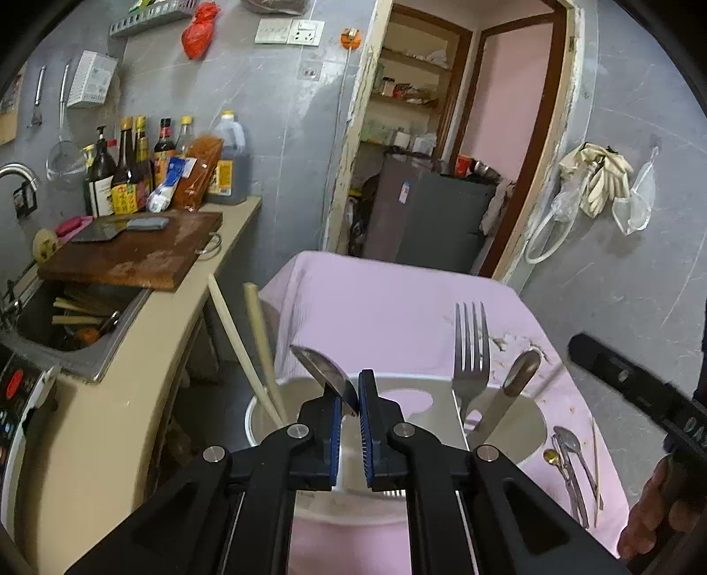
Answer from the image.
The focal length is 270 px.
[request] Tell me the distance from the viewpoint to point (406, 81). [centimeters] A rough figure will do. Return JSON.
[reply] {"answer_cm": 147}
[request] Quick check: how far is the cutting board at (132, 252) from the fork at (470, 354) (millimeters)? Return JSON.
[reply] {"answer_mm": 499}
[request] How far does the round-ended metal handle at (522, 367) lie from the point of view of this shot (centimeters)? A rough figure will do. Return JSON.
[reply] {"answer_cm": 15}
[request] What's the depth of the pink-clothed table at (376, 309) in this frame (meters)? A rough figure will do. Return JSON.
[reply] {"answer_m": 0.40}
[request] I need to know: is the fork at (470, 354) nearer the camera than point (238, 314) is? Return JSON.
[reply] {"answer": true}
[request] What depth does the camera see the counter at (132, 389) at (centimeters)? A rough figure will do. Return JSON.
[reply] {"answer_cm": 21}
